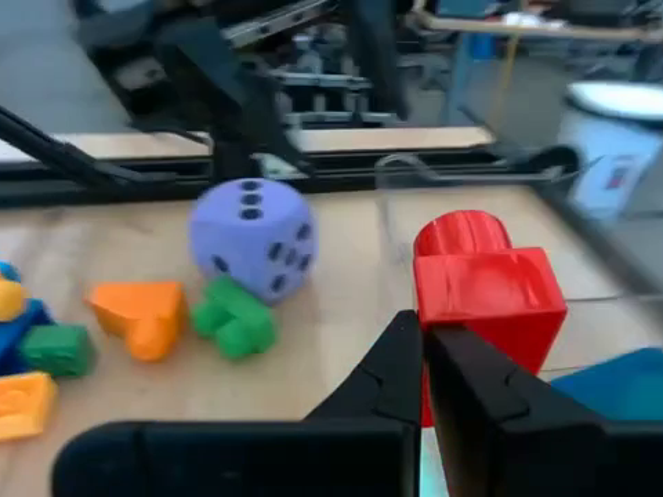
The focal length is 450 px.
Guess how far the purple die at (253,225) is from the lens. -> 33.0 cm
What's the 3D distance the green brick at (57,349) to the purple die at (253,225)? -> 14.9 cm
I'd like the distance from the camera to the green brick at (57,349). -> 28.7 cm
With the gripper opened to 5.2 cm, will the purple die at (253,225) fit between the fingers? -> no
